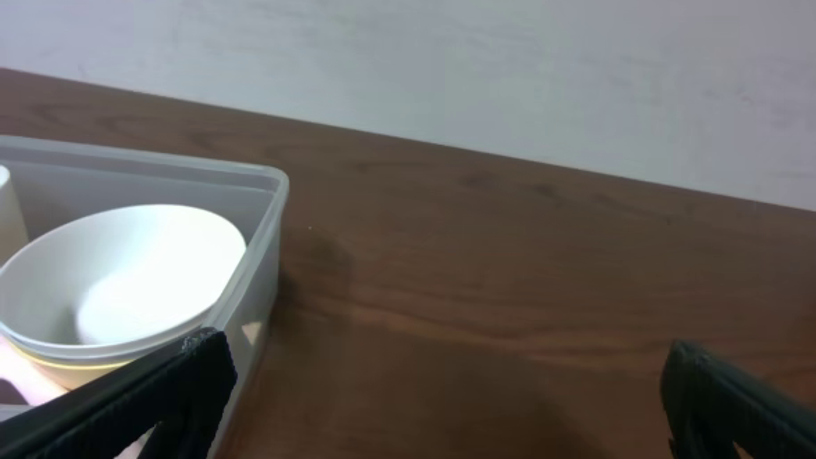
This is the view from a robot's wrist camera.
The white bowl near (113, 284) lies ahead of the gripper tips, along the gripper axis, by 14.0 centimetres.
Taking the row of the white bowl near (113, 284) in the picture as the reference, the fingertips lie below it.
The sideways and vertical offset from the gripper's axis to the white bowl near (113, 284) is 18.8 centimetres left and 7.5 centimetres down.
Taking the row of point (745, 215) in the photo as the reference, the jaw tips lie below it.
